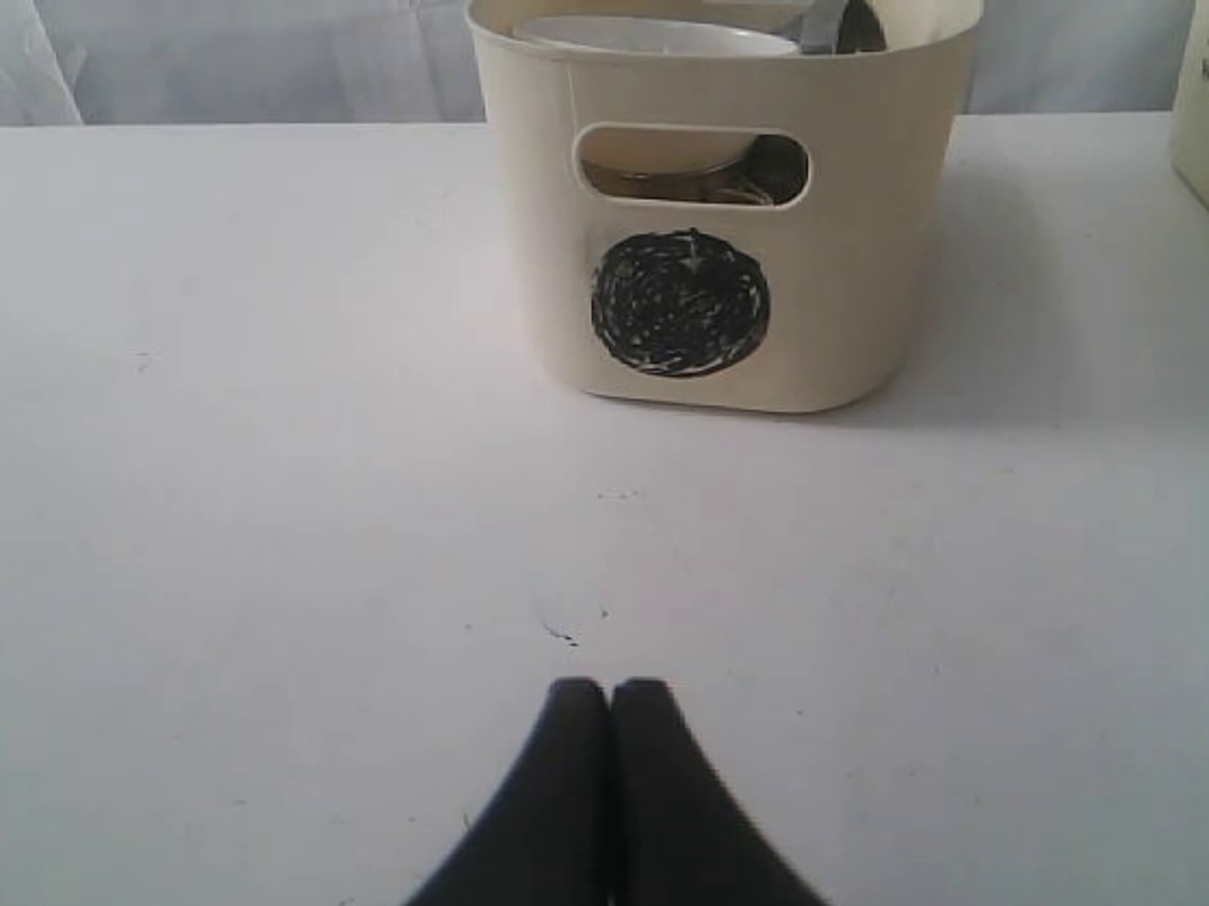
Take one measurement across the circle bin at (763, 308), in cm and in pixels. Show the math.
Actual size ≈ 15.0 cm
Edge pixels: (508, 205), (932, 205)
Size in pixels = 932 - 508 = 424 px
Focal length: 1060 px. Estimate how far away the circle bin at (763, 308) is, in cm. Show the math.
Depth = focal length * actual size / size in pixels = 1060 * 15.0 / 424 = 37.5 cm
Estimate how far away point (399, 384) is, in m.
0.453
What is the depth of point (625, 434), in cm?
41.8
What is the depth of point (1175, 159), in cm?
57.3
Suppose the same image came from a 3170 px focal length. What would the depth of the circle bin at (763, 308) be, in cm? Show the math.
Depth = focal length * actual size / size in pixels = 3170 * 15.0 / 424 = 112.1 cm
